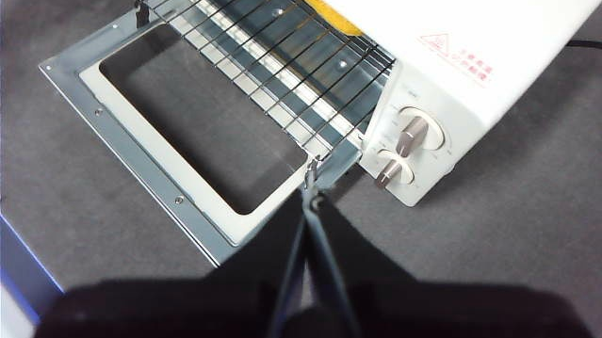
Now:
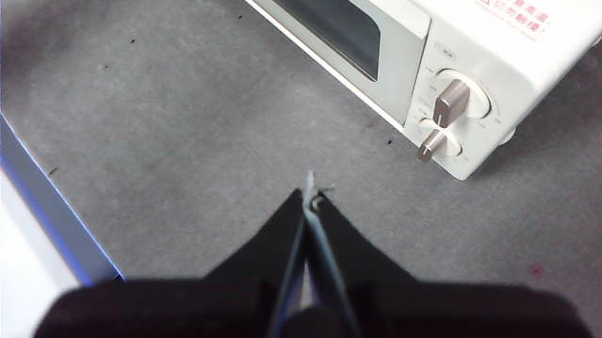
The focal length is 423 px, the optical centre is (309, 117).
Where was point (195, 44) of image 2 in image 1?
[159, 75]
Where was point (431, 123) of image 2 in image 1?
[389, 154]
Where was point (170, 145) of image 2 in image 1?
[131, 173]
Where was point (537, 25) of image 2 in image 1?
[485, 76]
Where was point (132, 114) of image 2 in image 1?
[91, 141]
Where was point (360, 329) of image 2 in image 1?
on the gripper
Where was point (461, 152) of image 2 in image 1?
[412, 180]
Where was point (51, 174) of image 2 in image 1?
[1, 204]
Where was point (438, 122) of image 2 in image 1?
[400, 152]
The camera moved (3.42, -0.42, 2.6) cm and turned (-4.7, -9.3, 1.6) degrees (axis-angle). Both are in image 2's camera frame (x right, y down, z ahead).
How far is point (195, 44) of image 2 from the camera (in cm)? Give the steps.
In image 1: (159, 75)
Lens distortion: small
Without the rotation = (159, 75) rotated by (4.7, 9.3, -1.6) degrees = (230, 45)
Shift in x = 230 - 195 = 35 px
Pixels from centre = 230 - 309 = -79 px
Depth = (focal length * move right - pixels from centre * move ahead) / shift = (423 * 3.42 - (-79) * 2.6) / 35 = (1446.66 - (-205.4)) / 35 = 1652.06 / 35 = 47.2 cm
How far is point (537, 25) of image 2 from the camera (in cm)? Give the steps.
In image 1: (485, 76)
Lens distortion: small
Without the rotation = (485, 76) rotated by (4.7, 9.3, -1.6) degrees = (573, 29)
Shift in x = 573 - 537 = 36 px
Pixels from centre = 573 - 309 = 264 px
Depth = (focal length * move right - pixels from centre * move ahead) / shift = (423 * 3.42 - 264 * 2.6) / 36 = (1446.66 - 686.4) / 36 = 760.26 / 36 = 21.1 cm
